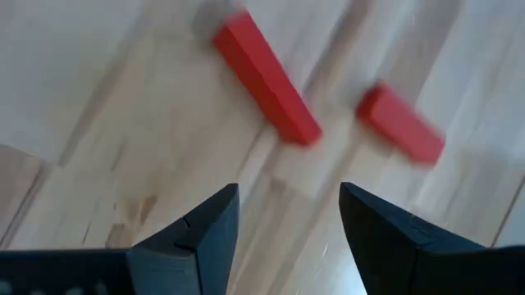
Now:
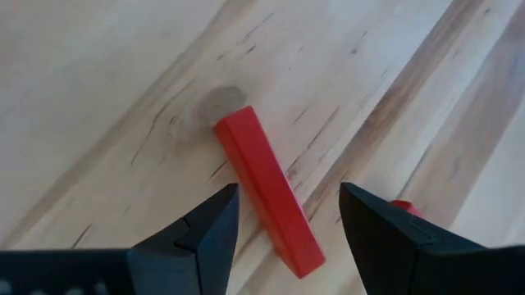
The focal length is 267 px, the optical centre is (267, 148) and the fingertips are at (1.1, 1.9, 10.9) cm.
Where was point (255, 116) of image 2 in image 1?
[251, 19]
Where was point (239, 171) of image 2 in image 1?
[241, 74]
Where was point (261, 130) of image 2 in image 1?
[258, 31]
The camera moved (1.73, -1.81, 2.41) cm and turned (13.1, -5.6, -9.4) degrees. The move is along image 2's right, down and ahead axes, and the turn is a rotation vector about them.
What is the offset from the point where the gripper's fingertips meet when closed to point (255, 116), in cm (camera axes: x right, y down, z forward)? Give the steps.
Same point in image 1: (251, 19)
Lens distortion: small
With the camera's turn undone = (251, 19) rotated by (-13.1, 5.6, 9.4) degrees = (292, 89)
Shift in x = 292 - 255 = 37 px
Pixels from centre = 292 - 267 = 25 px
Depth = (focal length · move right - pixels from centre · move ahead) / shift = (267 · 1.73 - 25 · 2.41) / 37 = (461.91 - 60.25) / 37 = 401.66 / 37 = 10.9 cm
Right of the camera = (x - centre x) · depth / focal length = (255 - 267) · 10.9 / 267 = -0.5 cm
Down from the camera = (y - centre y) · depth / focal length = (116 - 148) · 10.9 / 267 = -1.3 cm
From the fingertips = (right, down, depth) - fingertips = (-0.5, -1.3, 10.9) - (1.1, 1.9, 10.9) = (-1.6, -3.2, 0.0) cm
If I closed now, would that point be between the fingertips? no
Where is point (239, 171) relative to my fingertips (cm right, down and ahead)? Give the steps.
Same point in image 1: (241, 74)
Lens distortion: small
With the camera's turn undone = (241, 74) rotated by (-13.1, 5.6, 9.4) degrees = (275, 136)
Shift in x = 275 - 239 = 36 px
Pixels from centre = 275 - 267 = 8 px
Depth = (focal length · move right - pixels from centre · move ahead) / shift = (267 · 1.73 - 8 · 2.41) / 36 = (461.91 - 19.28) / 36 = 442.63 / 36 = 12.3 cm
Right of the camera = (x - centre x) · depth / focal length = (239 - 267) · 12.3 / 267 = -1.3 cm
Down from the camera = (y - centre y) · depth / focal length = (171 - 148) · 12.3 / 267 = 1.1 cm
From the fingertips = (right, down, depth) - fingertips = (-1.3, 1.1, 12.3) - (1.1, 1.9, 10.9) = (-2.4, -0.8, 1.4) cm
If I closed now, would that point be between the fingertips? no
